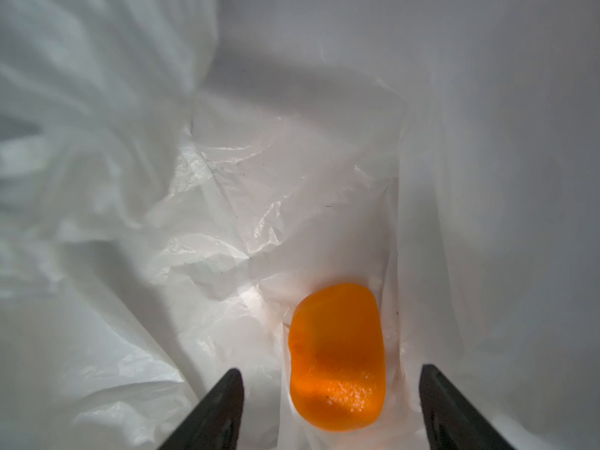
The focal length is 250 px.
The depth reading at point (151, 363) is 0.203 meters.
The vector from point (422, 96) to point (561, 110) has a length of 0.103 meters.
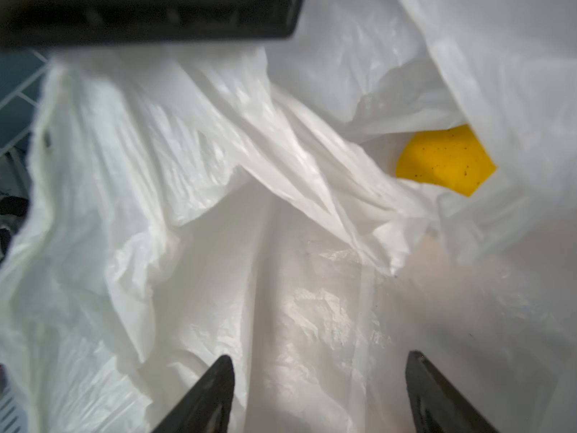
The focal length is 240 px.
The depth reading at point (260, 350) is 0.213 meters.
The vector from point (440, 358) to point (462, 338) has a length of 0.023 meters.
